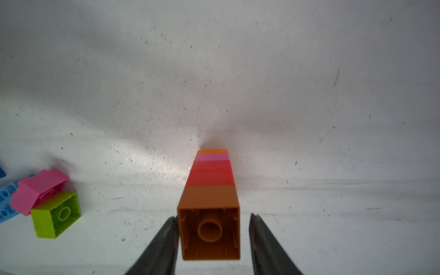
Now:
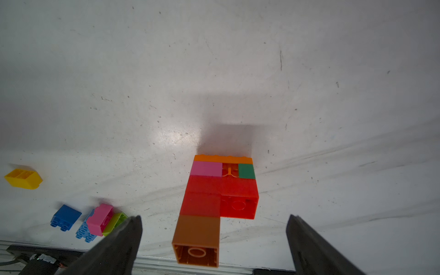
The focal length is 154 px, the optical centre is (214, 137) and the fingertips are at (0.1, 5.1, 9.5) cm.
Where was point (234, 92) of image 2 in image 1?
[290, 88]
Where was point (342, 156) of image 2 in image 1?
[356, 192]
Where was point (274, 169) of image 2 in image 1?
[293, 187]
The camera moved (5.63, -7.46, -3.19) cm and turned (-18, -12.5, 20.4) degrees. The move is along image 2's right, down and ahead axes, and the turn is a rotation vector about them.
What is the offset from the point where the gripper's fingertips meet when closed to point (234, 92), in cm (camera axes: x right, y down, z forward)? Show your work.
Same point in image 1: (290, 88)
Lens distortion: small
Without the rotation = (290, 88) rotated by (18, 12.5, -20.4) degrees = (319, -29)
Parallax in y = -29 - 92 = -121 px
Pixels from centre = -29 - 137 = -166 px
Depth = (focal length × move down - pixels from centre × move ahead) / parallax = (154 × (-7.46) - (-166) × (-3.19)) / (-121) = (-1148.84 - 529.54) / (-121) = -1678.38 / (-121) = 13.9 cm
Right of the camera ≈ 1.8 cm
Down from the camera ≈ -3.8 cm
Offset = (right, down, depth) - fingertips = (1.8, -3.8, 13.9) - (0.1, 5.1, 9.5) = (1.7, -8.9, 4.4) cm
If I closed now, would that point be between the fingertips? no
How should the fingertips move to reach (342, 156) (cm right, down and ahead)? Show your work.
Same point in image 1: (356, 192)
Lens distortion: small
Without the rotation = (356, 192) rotated by (18, 12.5, -20.4) degrees = (437, 77)
Parallax in x = 437 - 342 = 95 px
Pixels from centre = 437 - 214 = 223 px
Depth = (focal length × move right - pixels from centre × move ahead) / parallax = (154 × 5.63 - 223 × (-3.19)) / 95 = (867.02 - (-711.37)) / 95 = 1578.39 / 95 = 16.6 cm
Right of the camera = (x - centre x) × depth / focal length = (342 - 214) × 16.6 / 154 = 13.8 cm
Down from the camera = (y - centre y) × depth / focal length = (156 - 137) × 16.6 / 154 = 2.0 cm
Offset = (right, down, depth) - fingertips = (13.8, 2.0, 16.6) - (0.1, 5.1, 9.5) = (13.7, -3.1, 7.1) cm
If I closed now, would that point be between the fingertips? no
